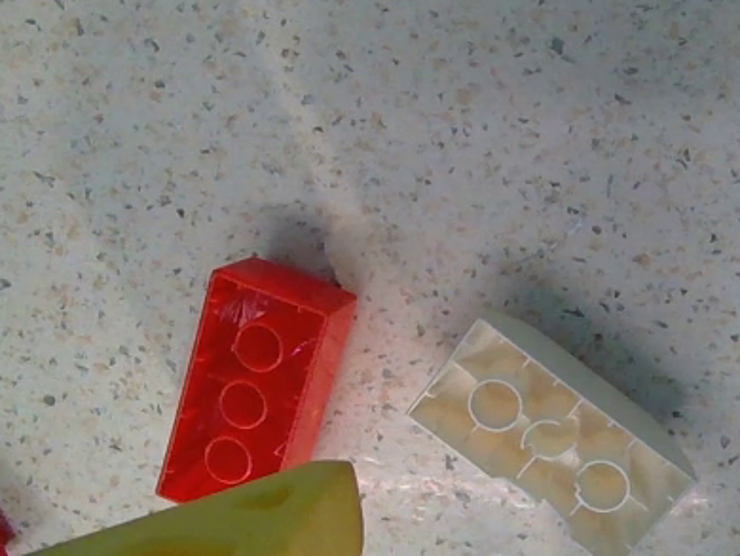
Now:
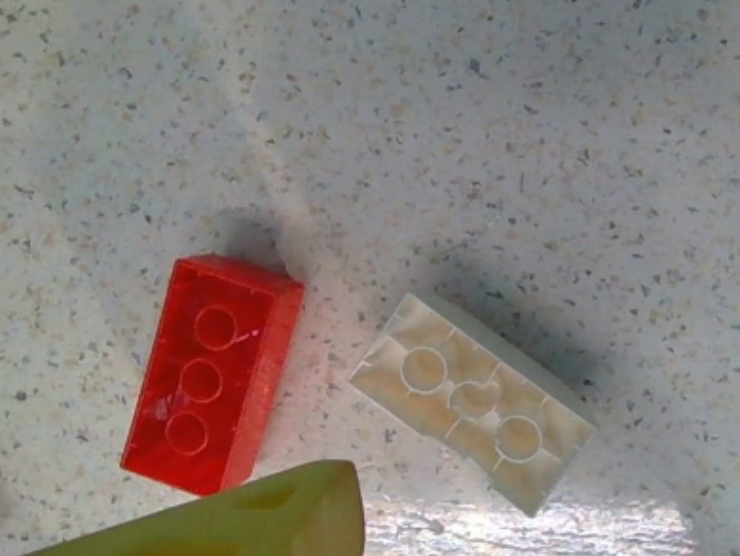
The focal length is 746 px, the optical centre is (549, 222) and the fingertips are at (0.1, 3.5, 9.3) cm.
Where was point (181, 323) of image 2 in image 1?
[220, 340]
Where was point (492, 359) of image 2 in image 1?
[572, 394]
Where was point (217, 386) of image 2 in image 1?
[261, 412]
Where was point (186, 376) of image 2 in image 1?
[227, 399]
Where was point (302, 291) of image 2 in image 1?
[354, 302]
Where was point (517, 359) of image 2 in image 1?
[598, 393]
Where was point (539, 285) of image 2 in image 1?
[625, 304]
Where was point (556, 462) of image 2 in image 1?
[644, 510]
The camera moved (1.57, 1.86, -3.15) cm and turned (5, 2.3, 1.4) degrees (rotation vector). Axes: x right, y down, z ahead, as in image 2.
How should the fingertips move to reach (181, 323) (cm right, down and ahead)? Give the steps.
In image 1: (220, 340)
Lens distortion: small
Corrected for the turn = (220, 340) rotated by (-5, -2.3, -1.4) degrees = (181, 420)
Shift in y = 420 - 323 = 97 px
Pixels from centre = 420 - 222 = 198 px
Depth = (focal length * move down - pixels from centre * move ahead) / shift = (746 * 1.86 - 198 * (-3.15)) / 97 = (1387.56 - (-623.7)) / 97 = 2011.26 / 97 = 20.7 cm
Right of the camera = (x - centre x) * depth / focal length = (181 - 549) * 20.7 / 746 = -10.2 cm
Down from the camera = (y - centre y) * depth / focal length = (323 - 222) * 20.7 / 746 = 2.8 cm
From the fingertips = (right, down, depth) - fingertips = (-10.2, 2.8, 20.7) - (0.1, 3.5, 9.3) = (-10.3, -0.7, 11.4) cm
Between the fingers? no
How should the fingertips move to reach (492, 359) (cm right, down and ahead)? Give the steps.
In image 1: (572, 394)
Lens distortion: small
Corrected for the turn = (572, 394) rotated by (-5, -2.3, -1.4) degrees = (547, 464)
Shift in y = 464 - 359 = 105 px
Pixels from centre = 464 - 222 = 242 px
Depth = (focal length * move down - pixels from centre * move ahead) / shift = (746 * 1.86 - 242 * (-3.15)) / 105 = (1387.56 - (-762.3)) / 105 = 2149.86 / 105 = 20.5 cm
Right of the camera = (x - centre x) * depth / focal length = (492 - 549) * 20.5 / 746 = -1.6 cm
Down from the camera = (y - centre y) * depth / focal length = (359 - 222) * 20.5 / 746 = 3.8 cm
From the fingertips = (right, down, depth) - fingertips = (-1.6, 3.8, 20.5) - (0.1, 3.5, 9.3) = (-1.7, 0.3, 11.2) cm
Between the fingers? no
